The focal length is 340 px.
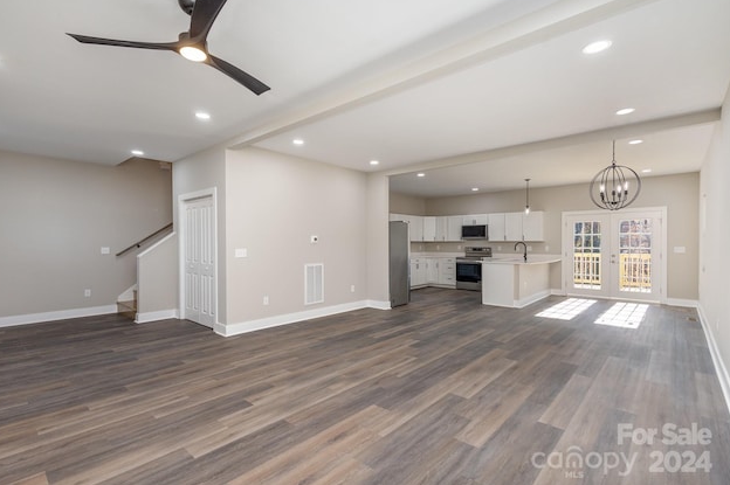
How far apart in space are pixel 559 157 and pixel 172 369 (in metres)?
6.25

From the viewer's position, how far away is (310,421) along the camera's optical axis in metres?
2.53

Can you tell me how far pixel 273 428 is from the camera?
2427 millimetres

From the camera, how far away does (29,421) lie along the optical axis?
2.55 m

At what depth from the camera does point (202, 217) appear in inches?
217

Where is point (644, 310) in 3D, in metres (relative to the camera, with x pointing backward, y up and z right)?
(-6.55, -1.29, 5.32)

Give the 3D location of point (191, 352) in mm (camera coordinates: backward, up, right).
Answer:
(-4127, -1328, -2101)

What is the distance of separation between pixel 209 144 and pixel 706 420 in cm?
612

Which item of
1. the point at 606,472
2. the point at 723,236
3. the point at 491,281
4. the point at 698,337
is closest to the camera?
the point at 606,472

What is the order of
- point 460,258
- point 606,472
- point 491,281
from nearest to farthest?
point 606,472 → point 491,281 → point 460,258

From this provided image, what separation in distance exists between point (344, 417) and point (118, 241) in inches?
247

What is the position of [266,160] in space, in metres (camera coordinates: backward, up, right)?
(-5.33, 1.28, -1.54)

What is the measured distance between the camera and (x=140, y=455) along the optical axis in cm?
213

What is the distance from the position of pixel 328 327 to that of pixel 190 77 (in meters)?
3.69

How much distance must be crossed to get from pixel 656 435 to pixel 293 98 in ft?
13.3

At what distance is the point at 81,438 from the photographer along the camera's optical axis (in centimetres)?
232

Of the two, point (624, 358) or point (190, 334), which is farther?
point (190, 334)

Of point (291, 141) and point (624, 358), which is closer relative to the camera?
point (624, 358)

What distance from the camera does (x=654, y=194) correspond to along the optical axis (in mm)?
7299

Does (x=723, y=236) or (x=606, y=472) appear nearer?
(x=606, y=472)

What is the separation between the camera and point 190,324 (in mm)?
5534

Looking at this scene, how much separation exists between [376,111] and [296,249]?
110 inches

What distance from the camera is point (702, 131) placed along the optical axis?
14.4 ft
